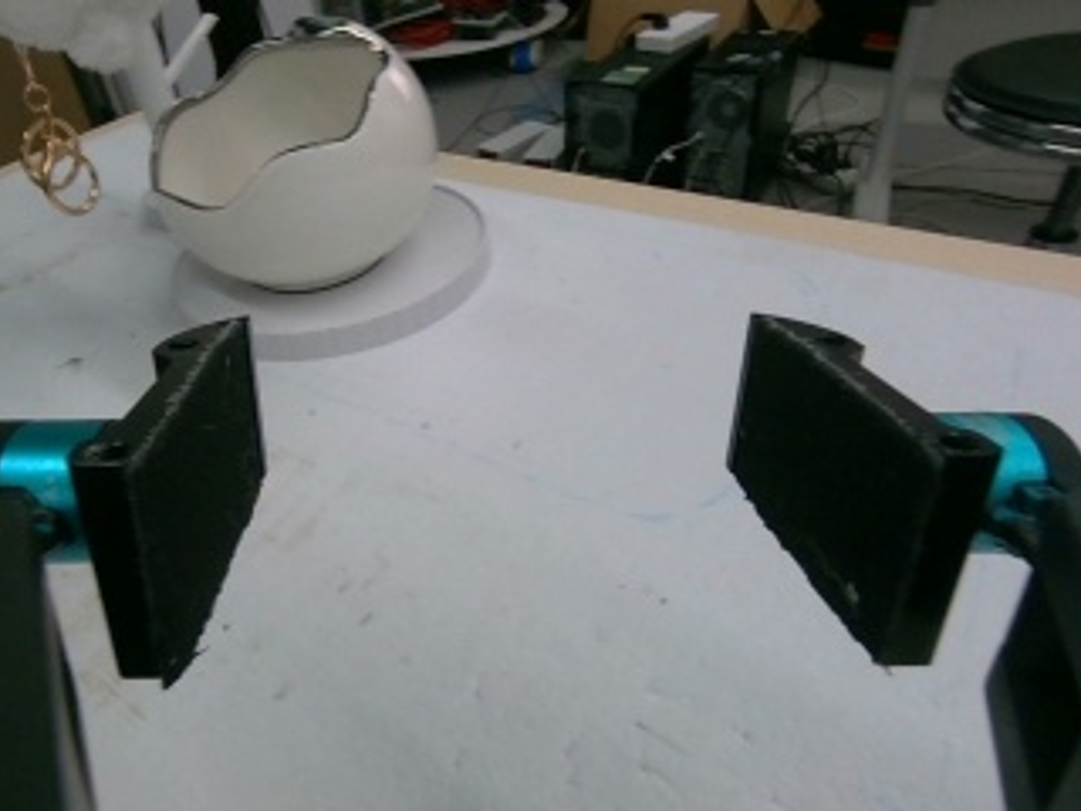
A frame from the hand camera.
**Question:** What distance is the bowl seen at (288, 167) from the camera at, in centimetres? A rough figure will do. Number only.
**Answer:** 29

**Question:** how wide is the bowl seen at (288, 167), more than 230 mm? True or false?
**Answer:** False

